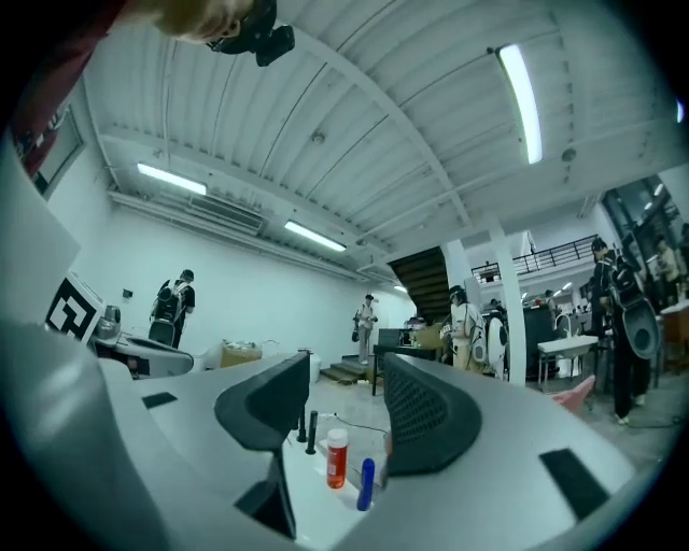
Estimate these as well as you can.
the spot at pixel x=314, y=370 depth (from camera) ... 2.8 meters.
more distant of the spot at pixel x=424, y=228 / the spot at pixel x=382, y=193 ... The spot at pixel x=424, y=228.
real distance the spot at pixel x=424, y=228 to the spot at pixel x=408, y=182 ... 1.1 meters.
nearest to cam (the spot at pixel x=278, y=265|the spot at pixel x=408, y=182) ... The spot at pixel x=408, y=182.
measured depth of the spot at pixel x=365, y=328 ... 3.7 meters.
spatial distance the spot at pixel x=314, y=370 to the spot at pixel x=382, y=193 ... 3.3 meters.
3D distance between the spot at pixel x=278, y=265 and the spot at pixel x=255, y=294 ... 0.8 meters.
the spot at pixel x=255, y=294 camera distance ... 2.9 meters.
